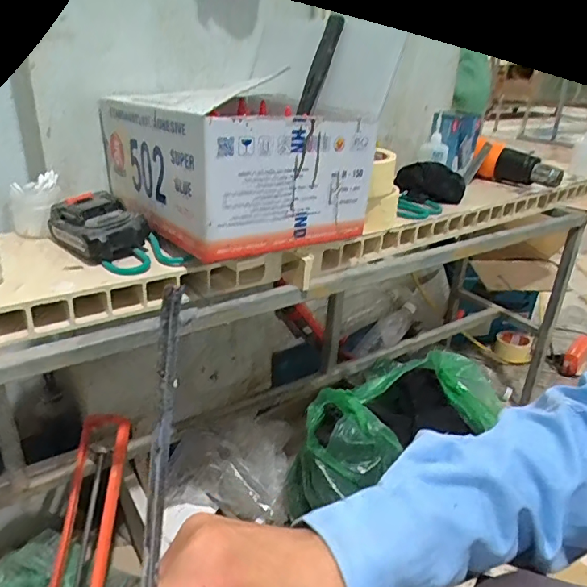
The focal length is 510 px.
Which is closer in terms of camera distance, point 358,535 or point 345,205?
point 358,535

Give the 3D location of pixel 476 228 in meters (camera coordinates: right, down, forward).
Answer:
(0.313, -0.111, 0.872)

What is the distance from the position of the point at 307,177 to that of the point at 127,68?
12.54 inches

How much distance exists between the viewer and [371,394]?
0.941 m

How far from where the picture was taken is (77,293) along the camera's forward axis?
1.648ft

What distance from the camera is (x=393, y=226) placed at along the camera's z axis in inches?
28.72

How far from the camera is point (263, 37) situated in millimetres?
750

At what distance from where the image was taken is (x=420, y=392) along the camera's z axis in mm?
882

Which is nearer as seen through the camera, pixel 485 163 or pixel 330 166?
pixel 330 166

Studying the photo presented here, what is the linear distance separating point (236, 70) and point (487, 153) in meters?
0.498

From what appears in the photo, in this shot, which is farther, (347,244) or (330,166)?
(347,244)

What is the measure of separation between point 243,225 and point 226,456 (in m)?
0.490

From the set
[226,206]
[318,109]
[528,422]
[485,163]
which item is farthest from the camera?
[485,163]

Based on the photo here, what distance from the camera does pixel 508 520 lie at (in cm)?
30.5

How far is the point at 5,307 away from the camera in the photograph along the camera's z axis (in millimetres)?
470

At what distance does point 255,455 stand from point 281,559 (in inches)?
26.03

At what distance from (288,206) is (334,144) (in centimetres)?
8.4

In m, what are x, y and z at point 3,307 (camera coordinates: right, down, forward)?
(-0.267, 0.013, 0.470)

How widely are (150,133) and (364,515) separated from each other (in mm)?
447

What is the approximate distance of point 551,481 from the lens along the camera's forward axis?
0.318 meters

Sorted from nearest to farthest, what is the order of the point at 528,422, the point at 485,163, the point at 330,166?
the point at 528,422 < the point at 330,166 < the point at 485,163

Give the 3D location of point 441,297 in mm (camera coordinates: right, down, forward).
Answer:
(368, 9, 1272)

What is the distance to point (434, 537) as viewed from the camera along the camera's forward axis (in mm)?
282
